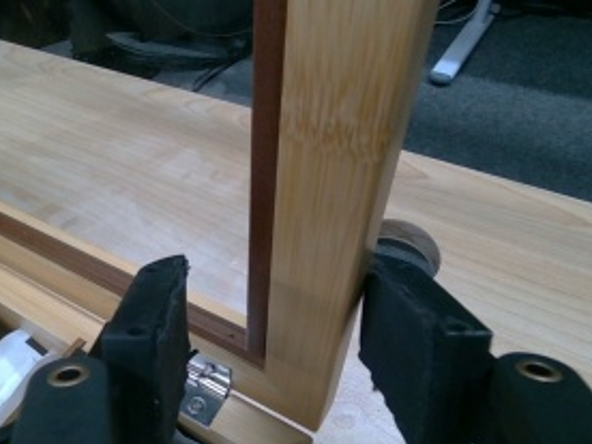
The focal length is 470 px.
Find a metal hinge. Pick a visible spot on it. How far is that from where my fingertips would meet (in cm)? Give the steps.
Where the fingertips would meet: pixel (274, 284), depth ≈ 11.2 cm
Metal hinge: pixel (209, 385), depth ≈ 14.1 cm
Forward = object depth − fingertip depth = 14.1 − 11.2 = 2.9 cm
Right of the fingertips ≈ -1.7 cm
Down from the fingertips ≈ 3.2 cm
Distance = √(forward² + right² + down²) = √(2.9² + (-1.7)² + 3.2²) = 4.6 cm
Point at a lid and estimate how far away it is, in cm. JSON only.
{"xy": [119, 170], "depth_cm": 32.1}
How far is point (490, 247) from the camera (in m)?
0.253
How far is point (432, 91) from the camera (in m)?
1.417
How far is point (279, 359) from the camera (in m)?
0.122
